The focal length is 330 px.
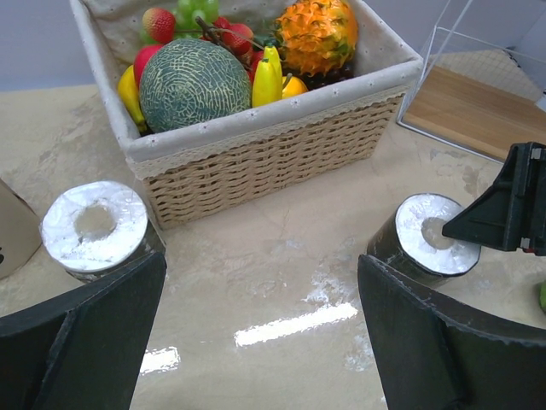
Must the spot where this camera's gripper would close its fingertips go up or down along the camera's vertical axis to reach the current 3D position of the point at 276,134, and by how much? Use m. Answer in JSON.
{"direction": "up", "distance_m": 0.104}

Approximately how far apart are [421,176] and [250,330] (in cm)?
36.2

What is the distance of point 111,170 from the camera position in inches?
18.82

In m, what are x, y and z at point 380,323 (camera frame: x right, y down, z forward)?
(0.036, 0.041, 0.117)

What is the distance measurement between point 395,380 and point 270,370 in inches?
11.99

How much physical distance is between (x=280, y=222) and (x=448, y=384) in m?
0.399

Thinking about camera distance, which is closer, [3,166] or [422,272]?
[422,272]

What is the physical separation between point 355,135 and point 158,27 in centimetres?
28.7

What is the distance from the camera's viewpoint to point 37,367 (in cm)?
7.0

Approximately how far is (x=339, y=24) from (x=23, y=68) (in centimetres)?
48.4

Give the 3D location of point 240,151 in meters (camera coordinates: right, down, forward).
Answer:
(-0.042, -0.061, 0.365)

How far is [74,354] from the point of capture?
82mm

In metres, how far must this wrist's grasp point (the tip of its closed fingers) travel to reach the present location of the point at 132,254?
0.222

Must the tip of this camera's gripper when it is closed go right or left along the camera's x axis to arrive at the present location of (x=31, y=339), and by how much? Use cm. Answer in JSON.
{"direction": "left", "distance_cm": 4.3}

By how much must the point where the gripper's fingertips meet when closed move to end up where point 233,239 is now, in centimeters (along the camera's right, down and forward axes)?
(-5.2, 1.8, 29.9)

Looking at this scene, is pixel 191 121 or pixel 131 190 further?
pixel 131 190

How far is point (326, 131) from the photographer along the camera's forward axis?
0.416 metres

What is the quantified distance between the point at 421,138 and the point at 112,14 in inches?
19.78

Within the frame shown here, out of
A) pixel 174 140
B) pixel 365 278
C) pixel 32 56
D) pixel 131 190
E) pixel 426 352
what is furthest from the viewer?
pixel 32 56

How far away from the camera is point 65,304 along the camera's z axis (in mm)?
88

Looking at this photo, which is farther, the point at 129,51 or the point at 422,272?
the point at 129,51

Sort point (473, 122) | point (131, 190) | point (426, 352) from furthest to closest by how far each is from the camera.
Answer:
1. point (473, 122)
2. point (131, 190)
3. point (426, 352)

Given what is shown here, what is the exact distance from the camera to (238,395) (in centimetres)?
35.8

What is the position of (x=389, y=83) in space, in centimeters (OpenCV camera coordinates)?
(12.8, -14.3, 38.0)

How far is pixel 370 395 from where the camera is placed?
1.226 ft

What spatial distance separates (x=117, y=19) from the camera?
0.417 m

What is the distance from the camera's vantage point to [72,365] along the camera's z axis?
81mm
